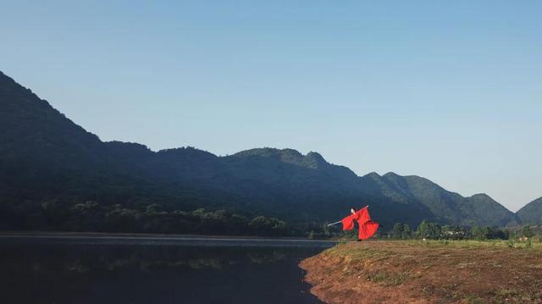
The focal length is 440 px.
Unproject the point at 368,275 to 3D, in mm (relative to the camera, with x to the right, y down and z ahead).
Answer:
(8688, 10982, 39156)

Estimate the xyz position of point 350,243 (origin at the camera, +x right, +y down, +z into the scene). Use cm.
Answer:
(1328, 1534, 7394)

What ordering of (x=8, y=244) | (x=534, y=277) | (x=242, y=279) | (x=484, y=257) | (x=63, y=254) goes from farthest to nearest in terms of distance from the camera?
(x=8, y=244), (x=63, y=254), (x=242, y=279), (x=484, y=257), (x=534, y=277)

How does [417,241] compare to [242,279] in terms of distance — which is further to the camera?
[417,241]

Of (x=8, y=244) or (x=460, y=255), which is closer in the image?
(x=460, y=255)

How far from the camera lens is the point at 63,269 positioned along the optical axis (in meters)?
48.8

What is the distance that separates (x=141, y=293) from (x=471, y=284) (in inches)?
999

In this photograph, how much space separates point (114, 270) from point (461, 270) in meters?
37.7

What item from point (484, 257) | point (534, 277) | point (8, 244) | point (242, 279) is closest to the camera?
point (534, 277)

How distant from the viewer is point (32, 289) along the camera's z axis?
34500 millimetres

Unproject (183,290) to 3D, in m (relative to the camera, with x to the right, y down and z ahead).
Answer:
(-7.85, 12.37, 39.50)

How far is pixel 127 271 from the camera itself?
51.3m

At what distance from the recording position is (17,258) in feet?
183

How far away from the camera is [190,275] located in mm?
50531

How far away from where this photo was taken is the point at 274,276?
53.5m

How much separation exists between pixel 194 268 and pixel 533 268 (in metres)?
40.9

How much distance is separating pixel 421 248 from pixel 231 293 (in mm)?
24824

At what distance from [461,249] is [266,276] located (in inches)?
876

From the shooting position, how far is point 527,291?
25.0m

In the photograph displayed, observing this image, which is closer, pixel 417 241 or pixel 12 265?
pixel 12 265

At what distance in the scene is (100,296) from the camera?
34.2 metres

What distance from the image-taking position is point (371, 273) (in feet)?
130

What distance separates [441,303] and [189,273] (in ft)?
112
